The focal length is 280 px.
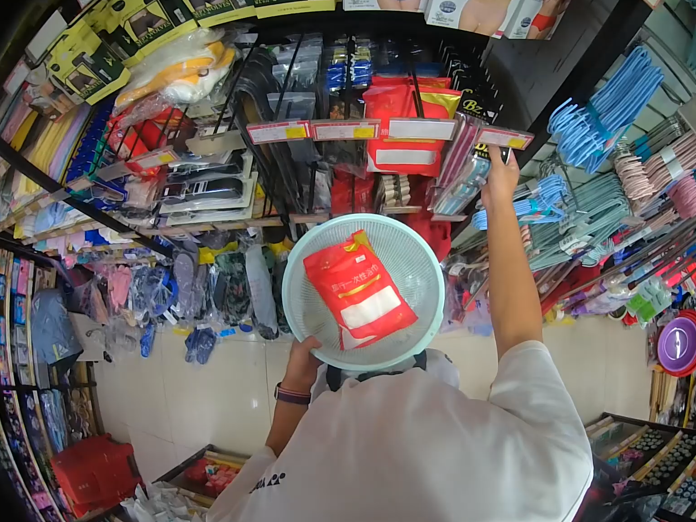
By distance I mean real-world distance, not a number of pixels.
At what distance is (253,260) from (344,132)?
0.855 m

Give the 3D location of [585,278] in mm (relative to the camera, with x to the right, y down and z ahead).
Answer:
(1145, 83, 983)

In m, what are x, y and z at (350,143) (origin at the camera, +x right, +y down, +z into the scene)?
(0.003, -0.257, 0.573)

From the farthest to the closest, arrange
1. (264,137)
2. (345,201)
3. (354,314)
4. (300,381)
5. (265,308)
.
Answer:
(265,308) → (345,201) → (354,314) → (300,381) → (264,137)

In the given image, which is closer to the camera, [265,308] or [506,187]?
[506,187]

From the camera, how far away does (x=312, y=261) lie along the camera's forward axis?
2.079 ft

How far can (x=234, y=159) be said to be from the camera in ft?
2.113

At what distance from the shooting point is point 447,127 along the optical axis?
0.354 meters

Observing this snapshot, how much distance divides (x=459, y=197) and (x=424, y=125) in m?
0.226

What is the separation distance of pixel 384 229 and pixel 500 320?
320 millimetres

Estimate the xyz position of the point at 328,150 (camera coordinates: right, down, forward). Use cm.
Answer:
(-5.0, -25.7, 61.3)

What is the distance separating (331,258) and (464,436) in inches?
18.71

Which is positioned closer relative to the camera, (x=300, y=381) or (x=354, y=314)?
(x=300, y=381)

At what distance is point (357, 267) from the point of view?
0.612m

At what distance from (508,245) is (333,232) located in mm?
360

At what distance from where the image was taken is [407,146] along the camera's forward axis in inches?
21.03

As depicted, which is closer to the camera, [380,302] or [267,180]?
[380,302]

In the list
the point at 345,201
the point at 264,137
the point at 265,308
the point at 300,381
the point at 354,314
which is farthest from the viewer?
the point at 265,308

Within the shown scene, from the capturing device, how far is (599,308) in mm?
940

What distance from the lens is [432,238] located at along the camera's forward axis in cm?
76.0

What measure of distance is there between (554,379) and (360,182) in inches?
26.67

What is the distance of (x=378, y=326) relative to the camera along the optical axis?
57.3 cm

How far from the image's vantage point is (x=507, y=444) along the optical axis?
18.6 cm
